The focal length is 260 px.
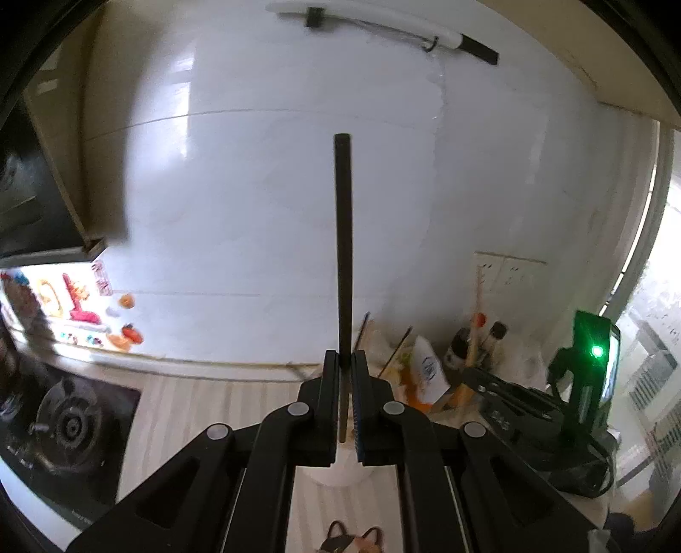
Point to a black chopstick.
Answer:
(343, 238)

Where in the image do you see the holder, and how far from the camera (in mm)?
(336, 472), 343 mm

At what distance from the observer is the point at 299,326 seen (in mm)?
483

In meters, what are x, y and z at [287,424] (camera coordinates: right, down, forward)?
(-0.016, 0.040, 0.068)

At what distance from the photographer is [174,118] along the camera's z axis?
0.240 meters

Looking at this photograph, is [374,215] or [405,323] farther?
[405,323]

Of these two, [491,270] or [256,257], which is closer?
[256,257]

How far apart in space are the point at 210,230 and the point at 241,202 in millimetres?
67

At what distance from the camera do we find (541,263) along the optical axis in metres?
0.492

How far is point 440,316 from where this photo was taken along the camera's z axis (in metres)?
0.527

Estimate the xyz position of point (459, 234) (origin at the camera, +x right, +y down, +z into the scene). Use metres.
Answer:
(0.204, -0.095, 0.419)

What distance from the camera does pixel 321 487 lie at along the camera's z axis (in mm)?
366

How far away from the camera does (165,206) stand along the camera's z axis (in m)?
0.309

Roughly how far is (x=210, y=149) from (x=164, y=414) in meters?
0.513

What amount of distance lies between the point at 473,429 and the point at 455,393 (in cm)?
50.6

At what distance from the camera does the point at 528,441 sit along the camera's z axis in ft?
0.361

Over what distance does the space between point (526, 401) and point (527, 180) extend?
402 mm

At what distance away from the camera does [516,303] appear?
1.808 ft

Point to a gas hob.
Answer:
[64, 430]

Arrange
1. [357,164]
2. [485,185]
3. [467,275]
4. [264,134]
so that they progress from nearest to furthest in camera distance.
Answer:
[264,134], [357,164], [485,185], [467,275]
